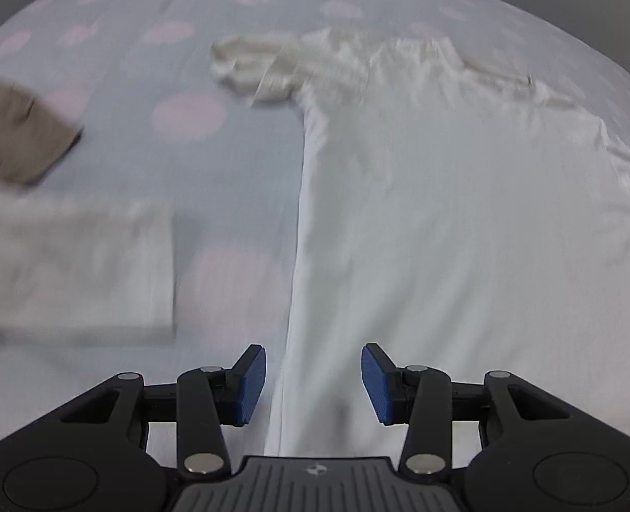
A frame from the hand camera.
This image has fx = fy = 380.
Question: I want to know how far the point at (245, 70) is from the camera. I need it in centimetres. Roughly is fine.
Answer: about 34 centimetres

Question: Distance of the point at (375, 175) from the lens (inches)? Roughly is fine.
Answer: about 12 inches

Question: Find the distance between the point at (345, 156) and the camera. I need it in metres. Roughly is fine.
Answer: about 0.30 metres

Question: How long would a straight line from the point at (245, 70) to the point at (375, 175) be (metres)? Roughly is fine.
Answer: about 0.17 metres

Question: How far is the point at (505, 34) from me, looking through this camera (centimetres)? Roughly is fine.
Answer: about 61 centimetres

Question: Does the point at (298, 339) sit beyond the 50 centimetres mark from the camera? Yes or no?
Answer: no

